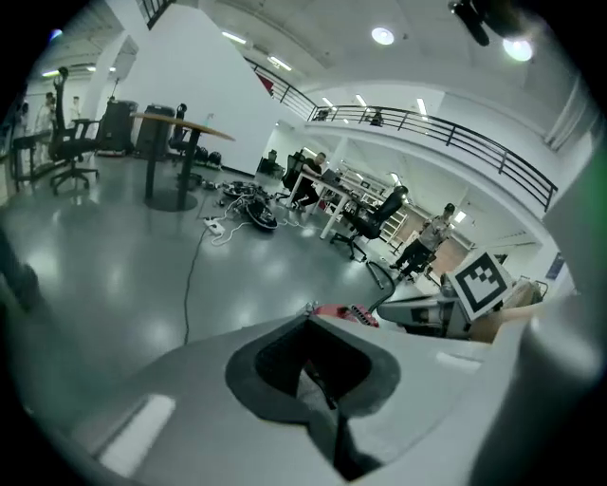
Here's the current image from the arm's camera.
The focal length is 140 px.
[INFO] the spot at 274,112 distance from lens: 260.9 centimeters.
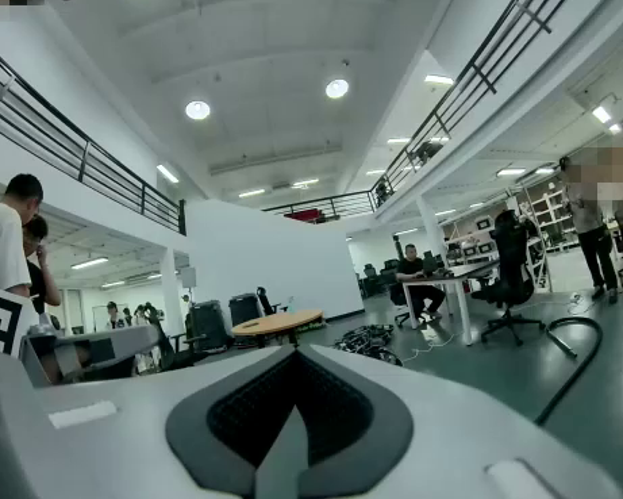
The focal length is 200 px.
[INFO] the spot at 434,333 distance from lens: 207.4 centimeters.
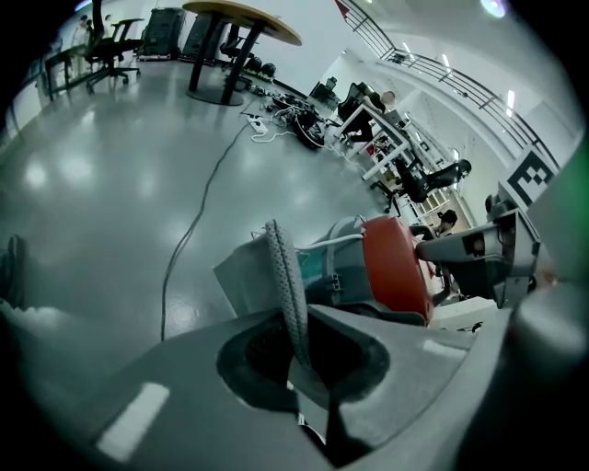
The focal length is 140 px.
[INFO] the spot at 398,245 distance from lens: 15.3 centimeters.
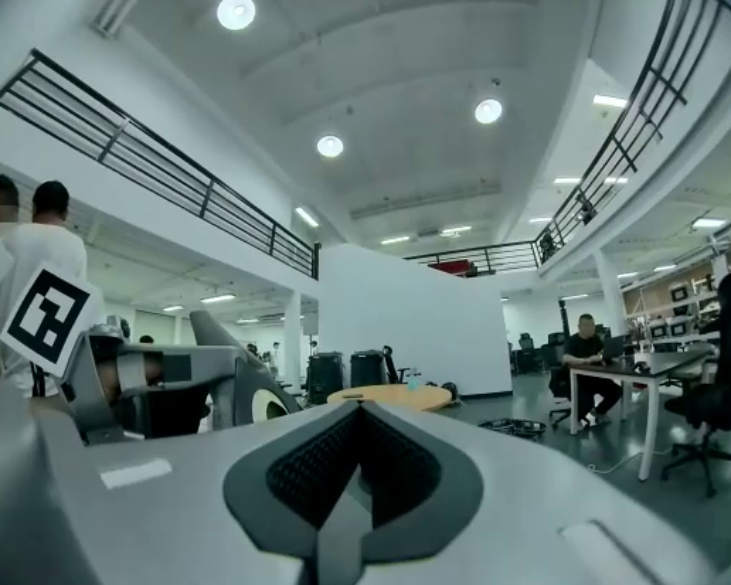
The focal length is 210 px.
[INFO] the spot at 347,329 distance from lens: 386.7 centimeters.
